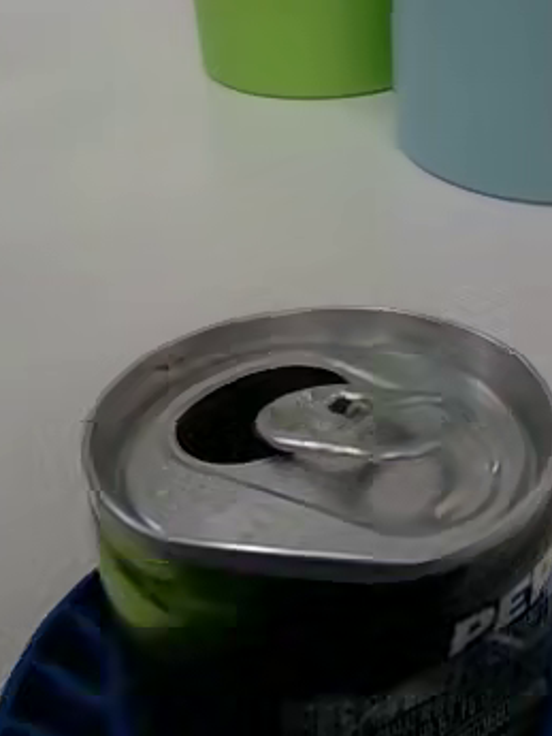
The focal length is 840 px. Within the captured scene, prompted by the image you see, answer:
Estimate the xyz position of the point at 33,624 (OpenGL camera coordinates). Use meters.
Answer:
(-0.056, -0.059, -0.203)

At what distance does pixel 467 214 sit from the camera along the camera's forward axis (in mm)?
337

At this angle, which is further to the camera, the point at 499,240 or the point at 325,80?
the point at 325,80

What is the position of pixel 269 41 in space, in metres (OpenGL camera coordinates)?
(-0.004, 0.171, -0.428)

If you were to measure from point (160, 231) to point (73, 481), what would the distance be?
0.138 metres

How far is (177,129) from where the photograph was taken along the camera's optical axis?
42.7 centimetres

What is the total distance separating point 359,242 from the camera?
326mm

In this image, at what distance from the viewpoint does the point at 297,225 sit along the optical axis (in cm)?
33.9

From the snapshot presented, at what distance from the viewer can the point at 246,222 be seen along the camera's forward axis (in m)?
0.344

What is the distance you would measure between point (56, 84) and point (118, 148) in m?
0.114

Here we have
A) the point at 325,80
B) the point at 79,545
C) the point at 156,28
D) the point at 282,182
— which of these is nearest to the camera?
the point at 79,545

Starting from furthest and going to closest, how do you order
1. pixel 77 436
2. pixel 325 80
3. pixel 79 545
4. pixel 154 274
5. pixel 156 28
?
1. pixel 156 28
2. pixel 325 80
3. pixel 154 274
4. pixel 77 436
5. pixel 79 545

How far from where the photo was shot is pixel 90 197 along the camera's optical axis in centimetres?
37.4

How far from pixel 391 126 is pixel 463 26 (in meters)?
0.102

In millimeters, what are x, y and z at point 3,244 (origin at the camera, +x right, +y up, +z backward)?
(-111, 51, -346)

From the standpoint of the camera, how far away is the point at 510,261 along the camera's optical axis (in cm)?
30.6

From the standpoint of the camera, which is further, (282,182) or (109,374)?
(282,182)

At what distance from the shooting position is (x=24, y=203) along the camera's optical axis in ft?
1.222

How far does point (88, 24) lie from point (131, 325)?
1.265 ft

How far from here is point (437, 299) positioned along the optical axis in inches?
11.46

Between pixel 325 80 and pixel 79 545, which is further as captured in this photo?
pixel 325 80

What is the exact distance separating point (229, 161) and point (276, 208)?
55 millimetres

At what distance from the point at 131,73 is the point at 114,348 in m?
0.277
